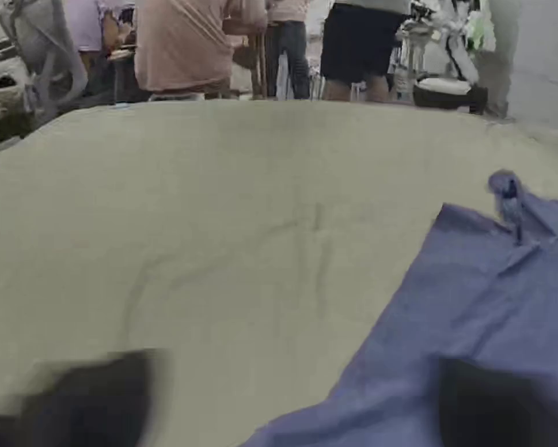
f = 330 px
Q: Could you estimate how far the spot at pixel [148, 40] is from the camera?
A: Maybe 1124 millimeters.
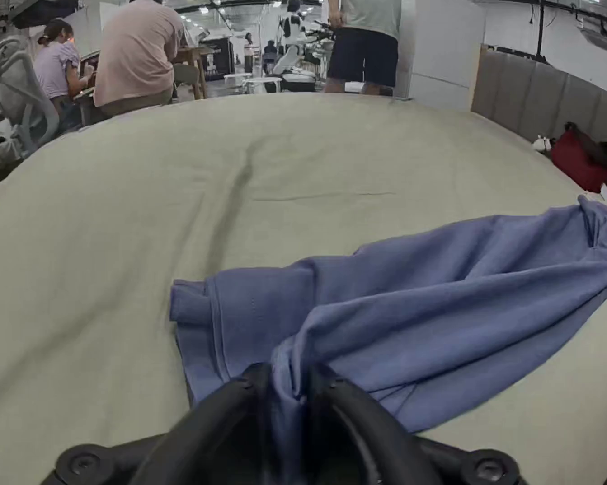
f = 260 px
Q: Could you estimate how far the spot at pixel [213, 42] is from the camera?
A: Maybe 5207 millimeters.
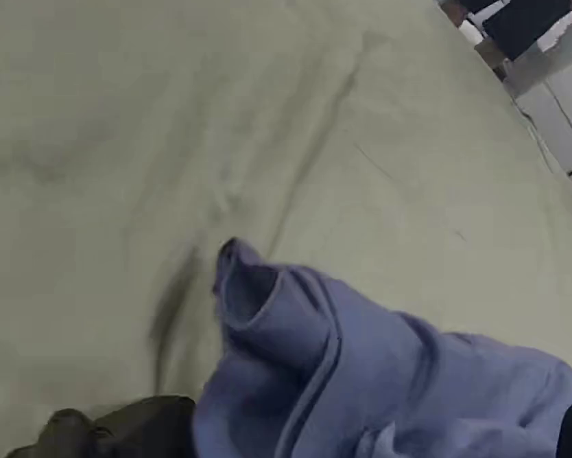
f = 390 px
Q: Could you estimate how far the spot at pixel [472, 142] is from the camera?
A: Maybe 388 millimeters.
